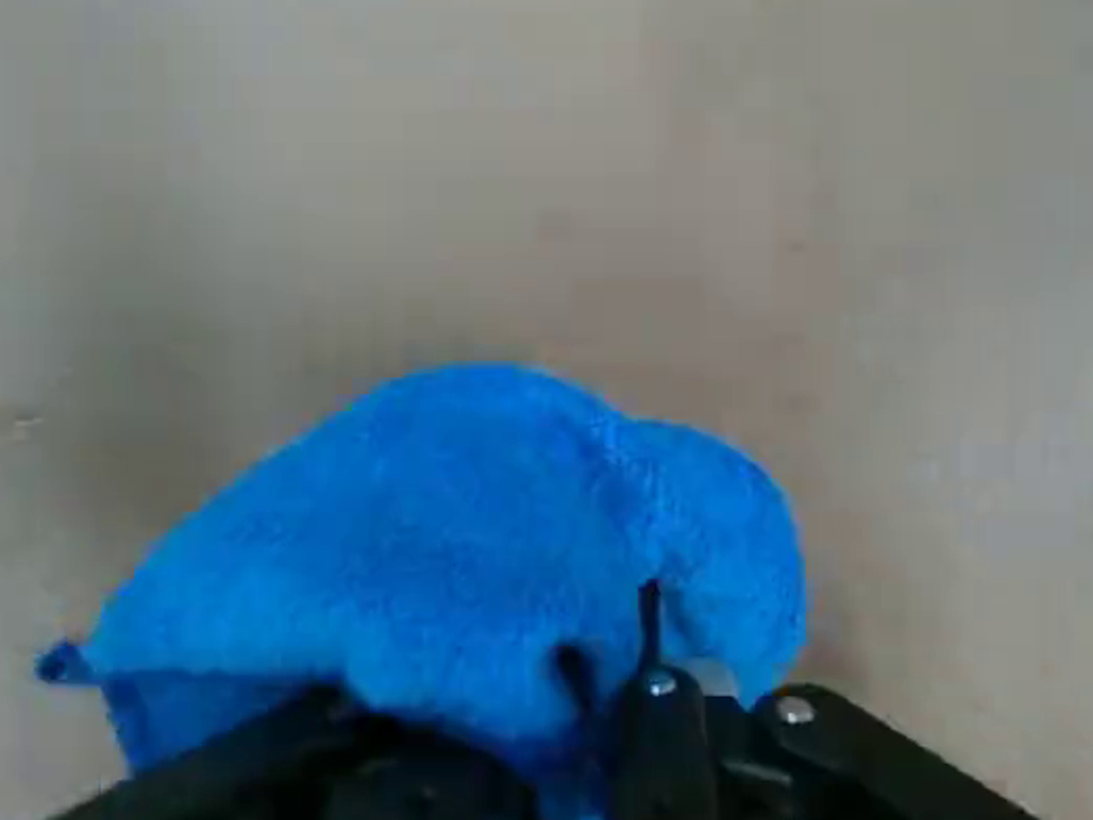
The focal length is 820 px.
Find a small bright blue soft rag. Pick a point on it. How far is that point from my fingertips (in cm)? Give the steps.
Where the fingertips would meet: pixel (598, 619), depth ≈ 15.6 cm
Small bright blue soft rag: pixel (466, 523), depth ≈ 11.5 cm
Ahead = object depth − fingertip depth = 11.5 − 15.6 = -4.1 cm
Right of the fingertips ≈ -1.6 cm
Down from the fingertips ≈ -2.7 cm
Total distance = √(ahead² + right² + down²) = √((-4.1)² + (-1.6)² + (-2.7)²) = 5.2 cm
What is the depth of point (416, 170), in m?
0.211
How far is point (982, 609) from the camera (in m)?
0.235
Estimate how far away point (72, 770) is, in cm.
21.3
